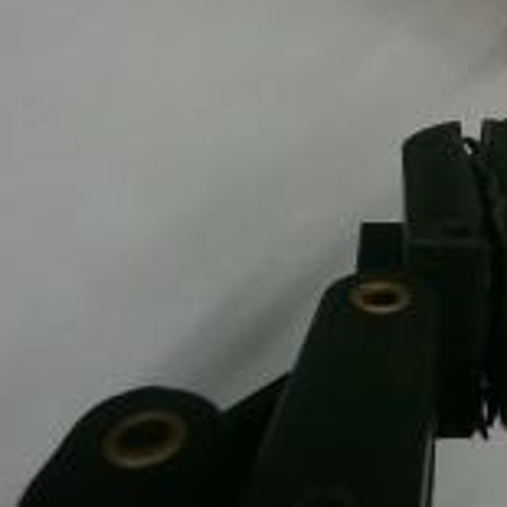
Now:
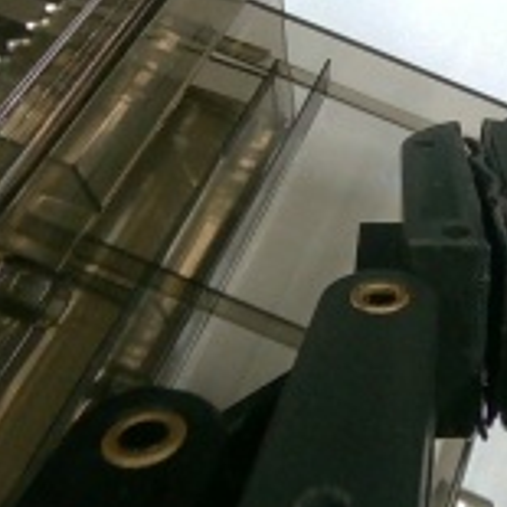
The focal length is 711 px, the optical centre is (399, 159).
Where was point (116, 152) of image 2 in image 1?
out of view
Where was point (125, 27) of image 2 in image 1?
out of view
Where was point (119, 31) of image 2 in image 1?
out of view
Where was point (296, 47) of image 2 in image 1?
out of view
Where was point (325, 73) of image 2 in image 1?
out of view
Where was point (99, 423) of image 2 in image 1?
on the gripper
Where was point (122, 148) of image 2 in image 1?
out of view
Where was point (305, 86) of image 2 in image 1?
out of view
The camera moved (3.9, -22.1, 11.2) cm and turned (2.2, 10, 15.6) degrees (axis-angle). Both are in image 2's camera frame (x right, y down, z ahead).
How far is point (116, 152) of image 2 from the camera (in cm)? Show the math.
Same point in image 1: out of view, so can't triangulate
Estimated depth ~ 14.3 cm
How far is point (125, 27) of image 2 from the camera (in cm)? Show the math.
Same point in image 1: out of view, so can't triangulate
Estimated depth ~ 13.4 cm
